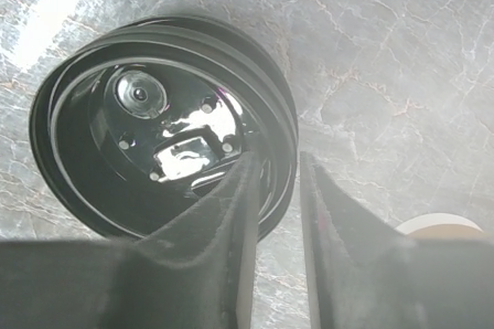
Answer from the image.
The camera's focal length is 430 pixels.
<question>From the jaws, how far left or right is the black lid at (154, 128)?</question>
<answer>Left by 1.8 inches</answer>
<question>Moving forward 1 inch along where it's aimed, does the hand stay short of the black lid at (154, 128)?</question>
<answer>No</answer>
